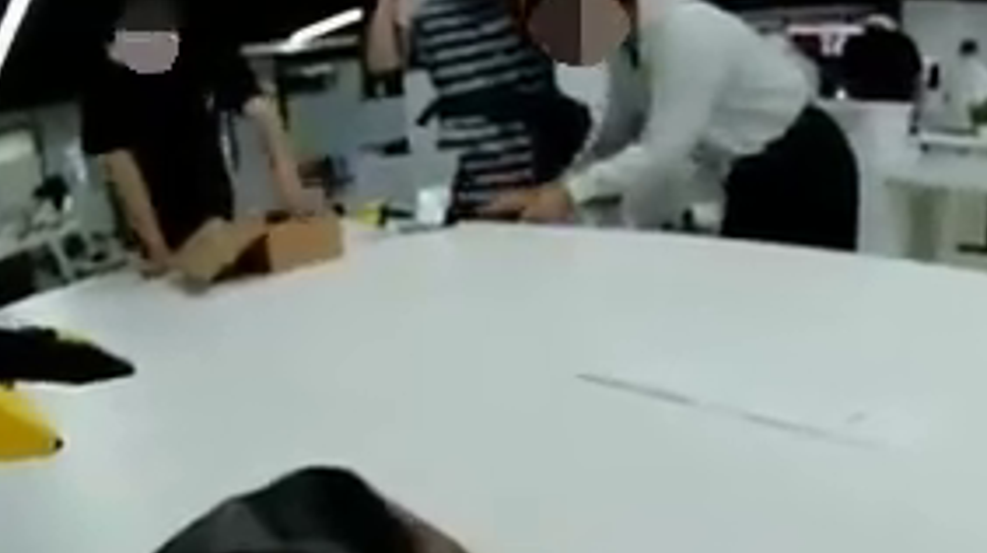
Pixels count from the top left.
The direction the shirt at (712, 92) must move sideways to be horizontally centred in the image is left.
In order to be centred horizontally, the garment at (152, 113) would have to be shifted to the right.
